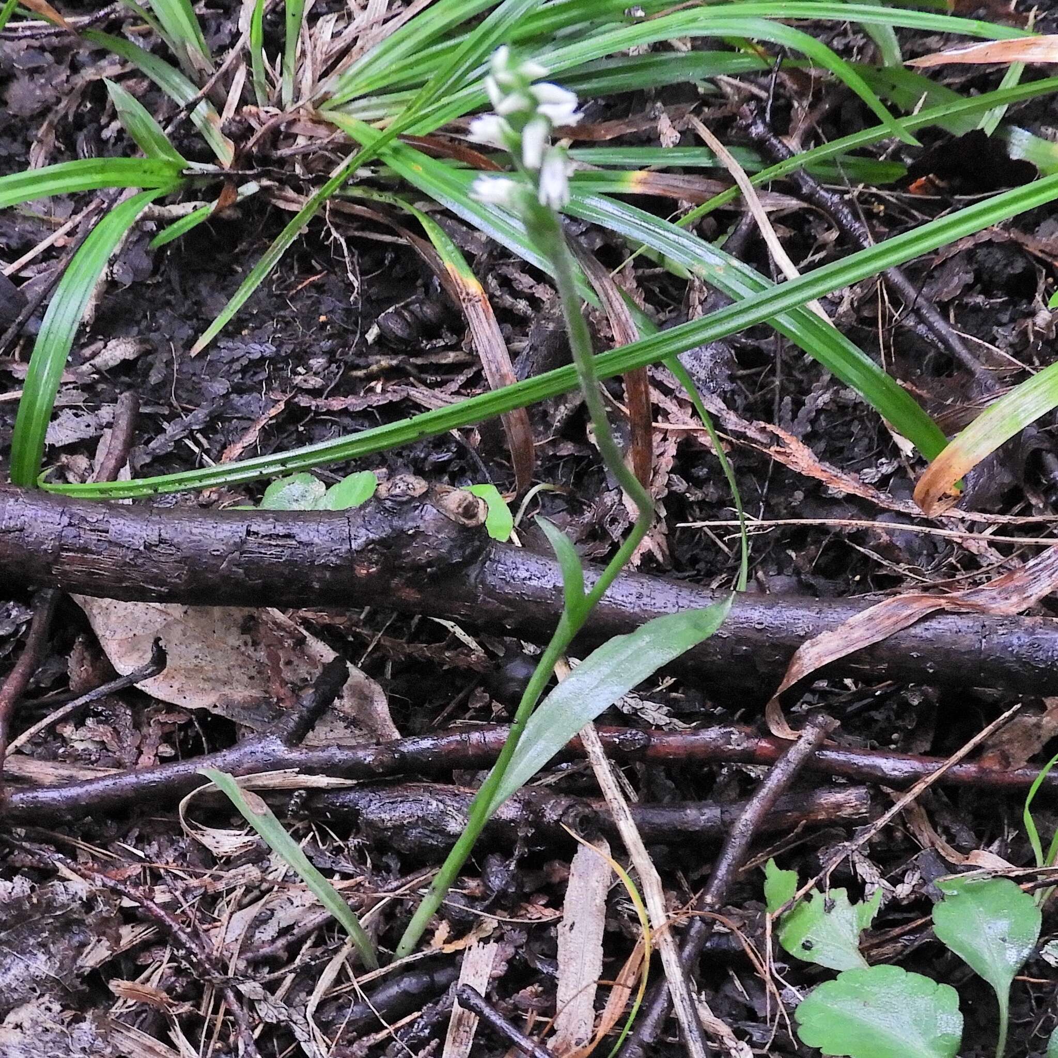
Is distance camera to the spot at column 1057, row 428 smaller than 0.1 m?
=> no
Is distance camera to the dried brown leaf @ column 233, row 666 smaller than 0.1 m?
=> no
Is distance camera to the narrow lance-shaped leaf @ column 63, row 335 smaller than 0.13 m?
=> no
